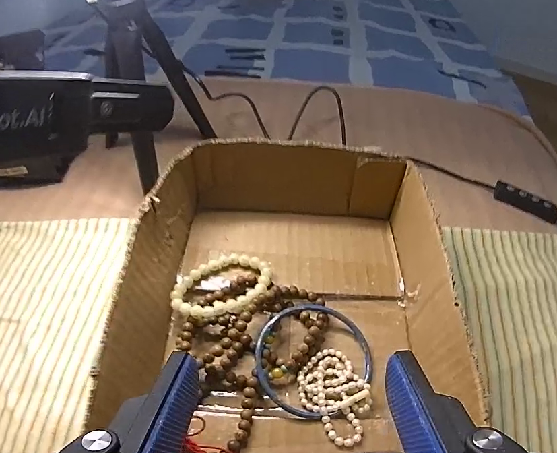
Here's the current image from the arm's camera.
1. Is the distance from the camera to the surface at <458, 117> smaller than the distance from the camera to the surface at <54, 265>?
Nope.
